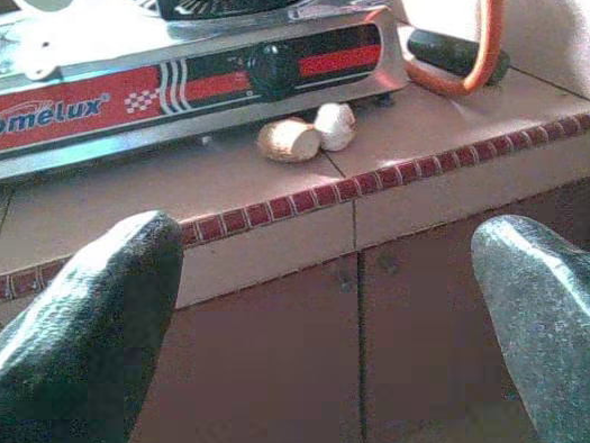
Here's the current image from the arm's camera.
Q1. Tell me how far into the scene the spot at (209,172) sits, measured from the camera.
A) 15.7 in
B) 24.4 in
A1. A

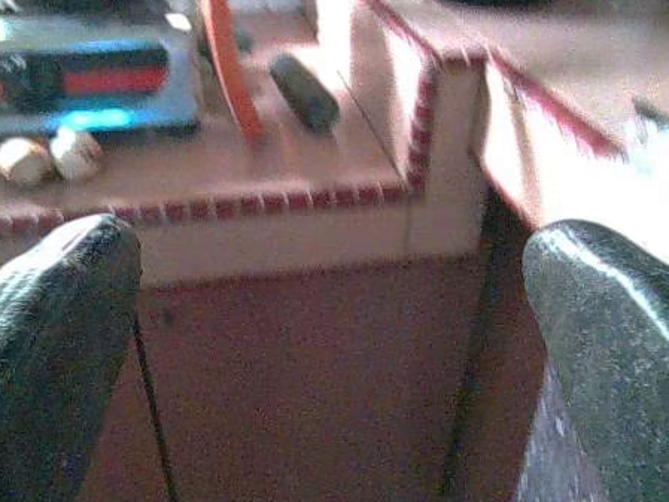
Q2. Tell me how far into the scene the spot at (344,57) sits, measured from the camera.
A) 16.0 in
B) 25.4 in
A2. B

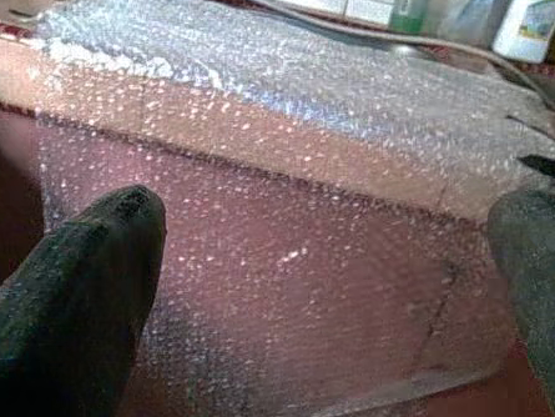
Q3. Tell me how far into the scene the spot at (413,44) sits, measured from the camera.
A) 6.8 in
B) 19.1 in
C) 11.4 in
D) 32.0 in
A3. D

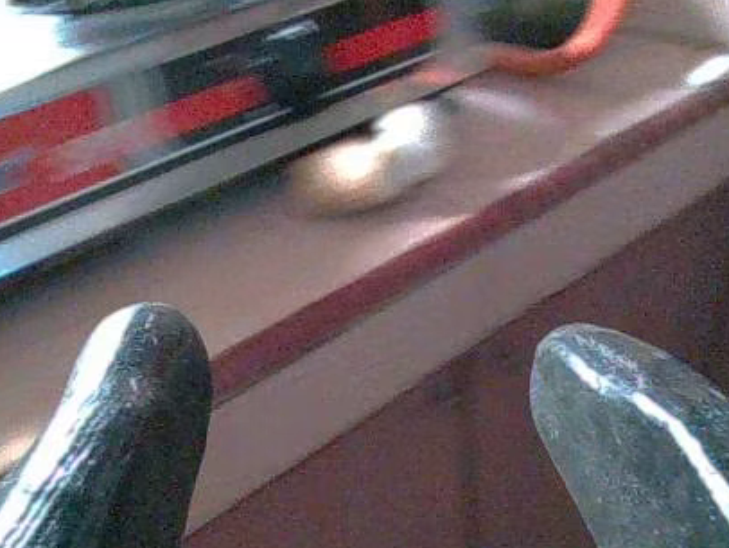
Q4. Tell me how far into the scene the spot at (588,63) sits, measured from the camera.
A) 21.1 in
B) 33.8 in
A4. A

